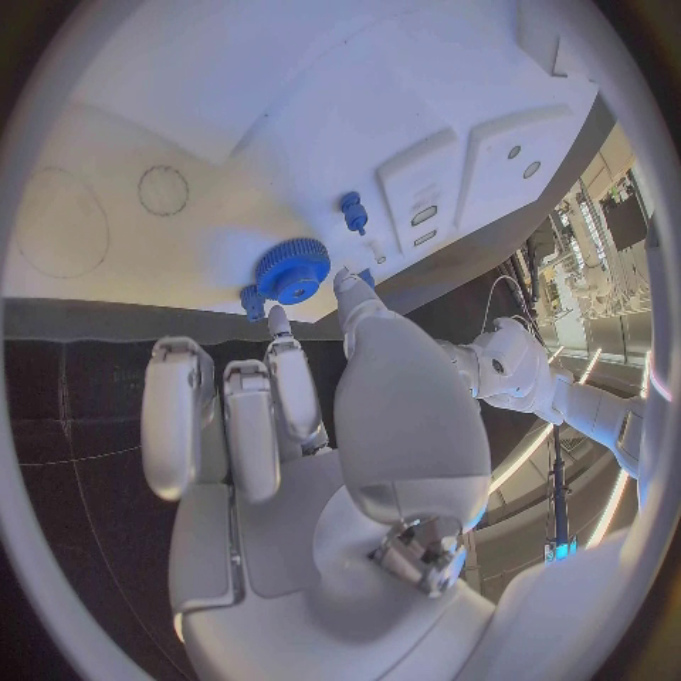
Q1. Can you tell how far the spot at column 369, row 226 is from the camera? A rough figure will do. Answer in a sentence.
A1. That's 5 inches.

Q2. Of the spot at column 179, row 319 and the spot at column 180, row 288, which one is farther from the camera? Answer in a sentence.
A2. The spot at column 179, row 319 is deeper.

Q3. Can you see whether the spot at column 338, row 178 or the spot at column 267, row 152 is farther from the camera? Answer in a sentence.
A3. My answer is the spot at column 338, row 178.

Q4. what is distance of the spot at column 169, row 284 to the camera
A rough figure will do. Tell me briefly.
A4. Around 4 inches.

